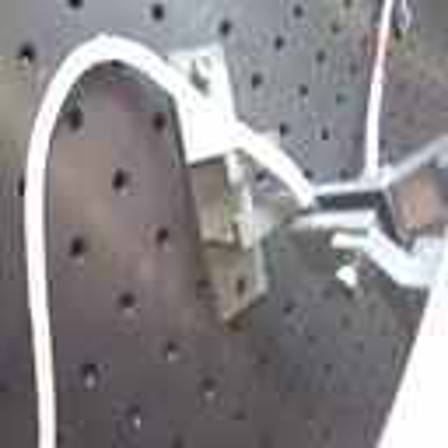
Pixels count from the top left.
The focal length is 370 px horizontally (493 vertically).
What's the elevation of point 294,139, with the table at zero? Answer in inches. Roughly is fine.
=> approximately 0 inches
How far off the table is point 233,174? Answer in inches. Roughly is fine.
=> approximately 1 inch
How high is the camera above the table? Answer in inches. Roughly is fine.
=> approximately 5 inches
